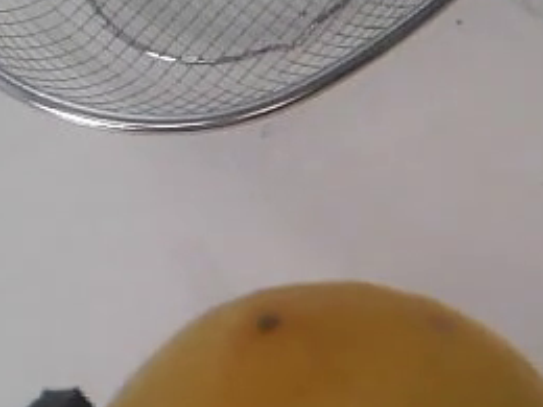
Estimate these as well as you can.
The z-distance from the camera to the spot at pixel <468, 109> is 393 millimetres.
The actual distance between the spot at pixel <431, 347> and the spot at pixel <151, 243> is close to 296 millimetres.
From the viewpoint of this photo, the spot at pixel <473, 107> is 393 millimetres away.
